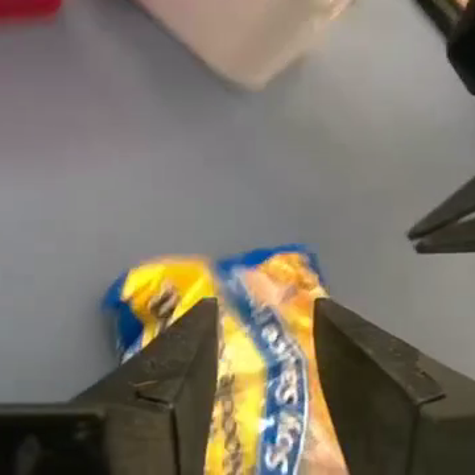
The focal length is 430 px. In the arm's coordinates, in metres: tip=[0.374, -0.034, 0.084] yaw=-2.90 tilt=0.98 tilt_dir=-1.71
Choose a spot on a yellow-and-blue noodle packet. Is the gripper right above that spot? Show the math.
Yellow-and-blue noodle packet: pixel (272, 434)
Where the gripper would land: (148, 383)
Gap right in the image ≈ 0.037 m
Gap up in the image ≈ -0.021 m
Image right, in the arm's axes = (cos(yaw), sin(yaw)) = (cos(-2.90), sin(-2.90)) = (-0.971, -0.239)
Image up, in the arm's axes = (-sin(yaw), cos(yaw)) = (0.239, -0.971)
Move = gap right · image right + gap up · image up = 0.037 · (-0.971, -0.239) + (-0.021) · (0.239, -0.971) = (-0.041, 0.012) m
Goal = tip + move = (0.374, -0.034) + (-0.041, 0.012) = (0.333, -0.022) m
Length of the move = √((-0.041)² + 0.012²) = 0.043 m
Lined up (within 0.02 m)? 0.043 ≥ 0.02, so no
